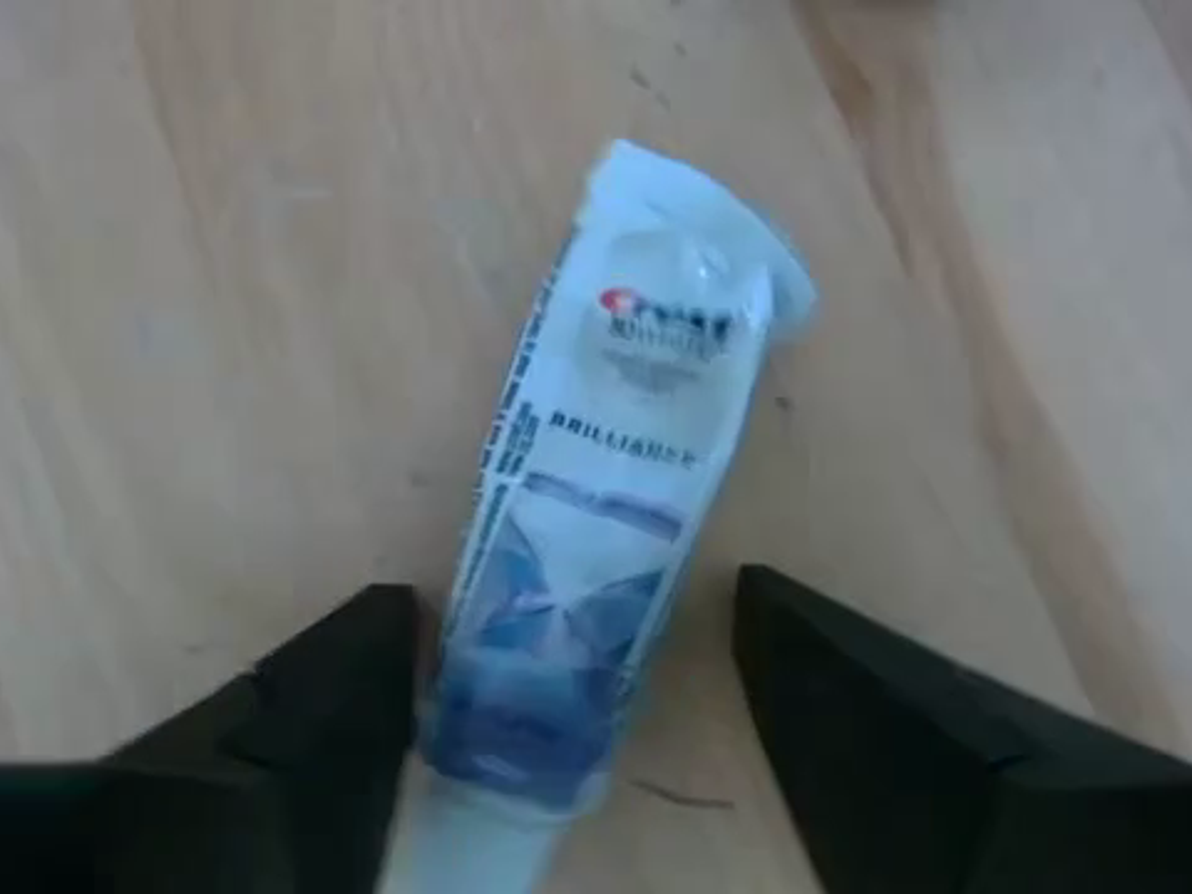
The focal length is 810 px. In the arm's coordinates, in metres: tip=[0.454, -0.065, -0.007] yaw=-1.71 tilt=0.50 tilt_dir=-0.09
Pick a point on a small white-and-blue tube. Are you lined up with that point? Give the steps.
Small white-and-blue tube: at (607, 470)
Going straight down, the gripper lands at: (572, 595)
Error right in the picture ≈ 0.002 m
Error up in the picture ≈ 0.013 m
Picture right, in the arm's axes = (cos(yaw), sin(yaw)) = (cos(-1.71), sin(-1.71)) = (-0.139, -0.990)
Picture up, in the arm's axes = (-sin(yaw), cos(yaw)) = (0.990, -0.139)
Move = error right × picture right + error up × picture up = 0.002 × (-0.139, -0.990) + 0.013 × (0.990, -0.139) = (0.013, -0.004) m
New position = tip + move = (0.454, -0.065) + (0.013, -0.004) = (0.467, -0.069) m
Length of the move = √(0.013² + (-0.004)²) = 0.014 m
Lined up (within 0.02 m)? 0.014 < 0.02, so yes
